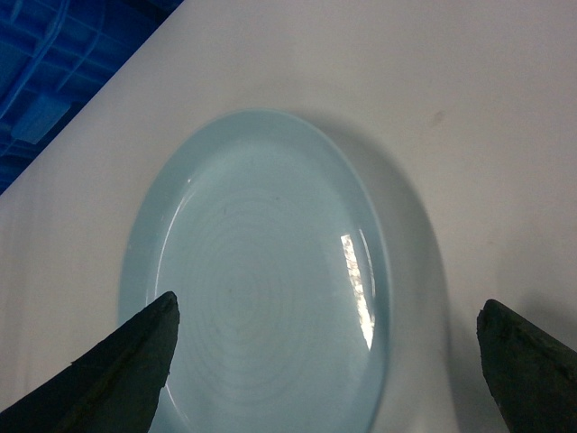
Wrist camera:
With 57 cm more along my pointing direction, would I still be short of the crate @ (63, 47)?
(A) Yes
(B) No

B

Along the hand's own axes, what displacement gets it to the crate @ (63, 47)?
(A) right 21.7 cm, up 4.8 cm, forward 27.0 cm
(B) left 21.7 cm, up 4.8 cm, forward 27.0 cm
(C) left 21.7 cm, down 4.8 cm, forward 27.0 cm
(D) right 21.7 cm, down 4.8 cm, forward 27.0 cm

B

